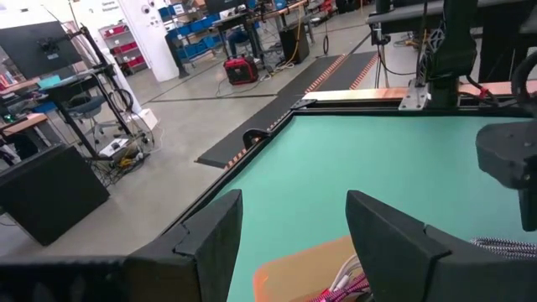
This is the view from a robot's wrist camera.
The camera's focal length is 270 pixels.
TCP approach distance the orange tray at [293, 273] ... 0.17 m
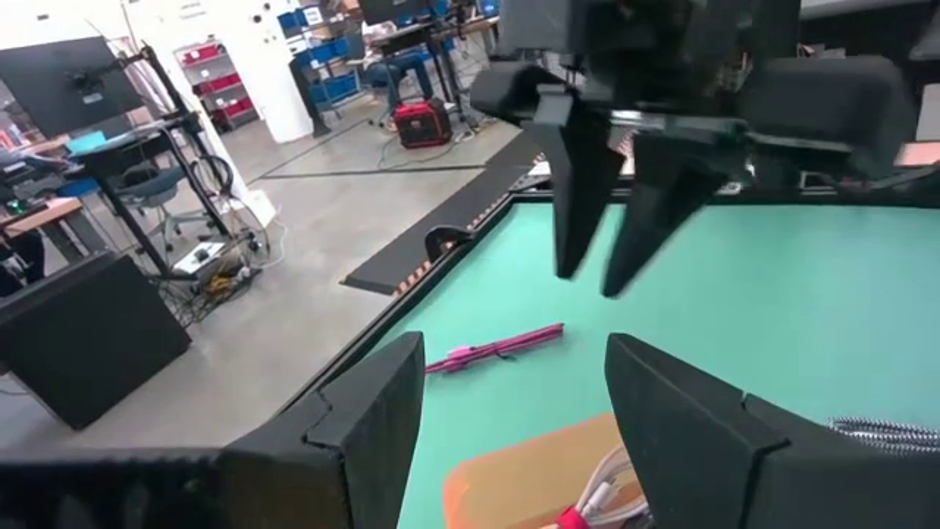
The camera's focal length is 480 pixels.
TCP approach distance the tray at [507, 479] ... 0.17 m
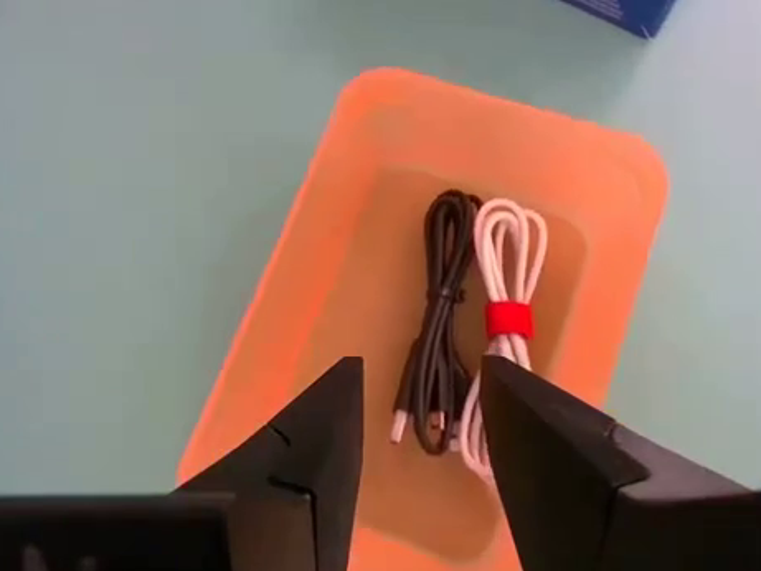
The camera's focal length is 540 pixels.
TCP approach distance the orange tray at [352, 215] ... 0.17 m
